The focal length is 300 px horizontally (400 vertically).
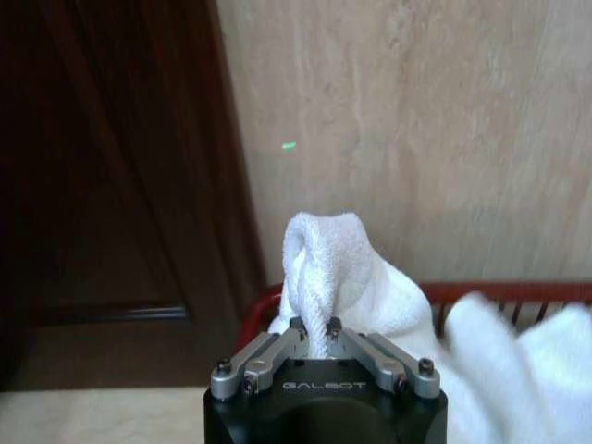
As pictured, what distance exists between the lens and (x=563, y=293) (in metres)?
0.300

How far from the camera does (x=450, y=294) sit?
1.010 ft
